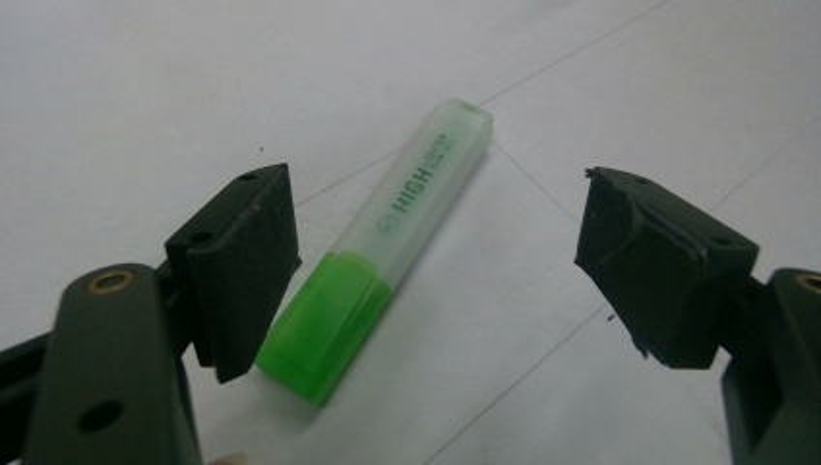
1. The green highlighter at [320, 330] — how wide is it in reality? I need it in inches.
The width across the green highlighter at [320, 330] works out to 0.9 in.
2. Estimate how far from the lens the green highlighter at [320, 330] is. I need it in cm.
The range from the camera to the green highlighter at [320, 330] is 12.1 cm.
